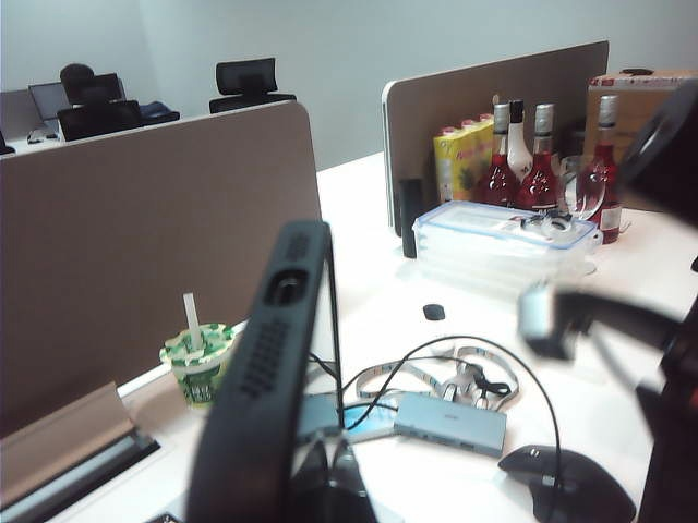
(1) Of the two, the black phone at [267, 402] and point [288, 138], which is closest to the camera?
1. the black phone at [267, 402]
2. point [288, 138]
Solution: 1
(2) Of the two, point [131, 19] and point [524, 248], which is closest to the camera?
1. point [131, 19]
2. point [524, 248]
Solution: 2
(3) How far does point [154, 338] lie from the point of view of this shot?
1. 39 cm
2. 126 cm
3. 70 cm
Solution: 3
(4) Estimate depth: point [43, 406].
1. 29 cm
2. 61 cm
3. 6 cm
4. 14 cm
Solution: 2
